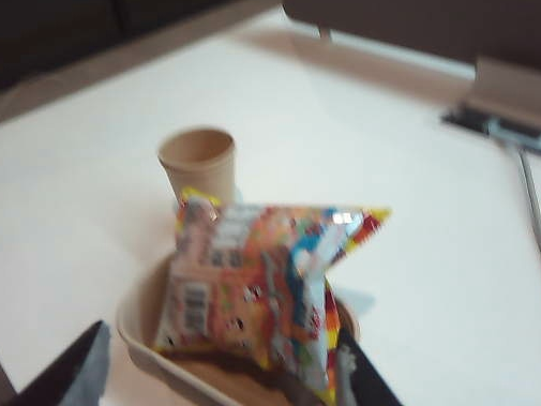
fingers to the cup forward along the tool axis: 37.8cm
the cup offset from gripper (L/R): left 6.0cm
